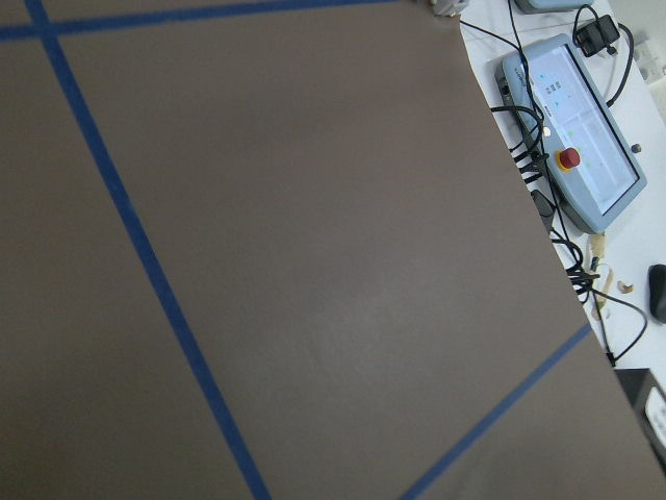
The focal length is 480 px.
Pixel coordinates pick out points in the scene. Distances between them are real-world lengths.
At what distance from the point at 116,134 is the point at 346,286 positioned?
196 mm

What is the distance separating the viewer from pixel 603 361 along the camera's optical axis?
20.73 inches

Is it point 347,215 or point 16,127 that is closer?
point 16,127

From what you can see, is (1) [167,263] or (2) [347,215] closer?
(1) [167,263]

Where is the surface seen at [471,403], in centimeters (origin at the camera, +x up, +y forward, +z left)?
(-13.5, 41.7, -11.9)

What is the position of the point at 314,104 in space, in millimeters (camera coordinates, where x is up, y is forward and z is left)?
(121, 406, 16)

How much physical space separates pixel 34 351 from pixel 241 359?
0.120m

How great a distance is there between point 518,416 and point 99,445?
1.149ft

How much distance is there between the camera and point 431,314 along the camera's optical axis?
418mm

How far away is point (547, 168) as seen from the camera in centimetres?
70.0

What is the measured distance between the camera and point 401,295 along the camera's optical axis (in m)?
0.405

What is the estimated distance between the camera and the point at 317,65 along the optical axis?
0.418m

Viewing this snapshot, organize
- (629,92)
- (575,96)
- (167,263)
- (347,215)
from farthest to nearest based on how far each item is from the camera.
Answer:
(629,92), (575,96), (347,215), (167,263)

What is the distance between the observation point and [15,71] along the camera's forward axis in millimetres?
292

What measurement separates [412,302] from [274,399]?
14.7 cm

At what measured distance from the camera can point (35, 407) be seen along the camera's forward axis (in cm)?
25.9

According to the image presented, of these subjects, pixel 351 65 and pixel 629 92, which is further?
pixel 629 92

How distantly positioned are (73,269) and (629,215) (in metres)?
0.868

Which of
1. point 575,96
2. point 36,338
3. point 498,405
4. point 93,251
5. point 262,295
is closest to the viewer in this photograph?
point 36,338

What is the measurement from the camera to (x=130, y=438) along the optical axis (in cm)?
27.8

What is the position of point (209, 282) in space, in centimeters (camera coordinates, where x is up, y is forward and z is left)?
(-2.3, 32.4, 8.4)

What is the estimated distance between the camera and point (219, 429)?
0.305 m

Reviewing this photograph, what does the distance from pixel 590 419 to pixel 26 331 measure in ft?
1.659
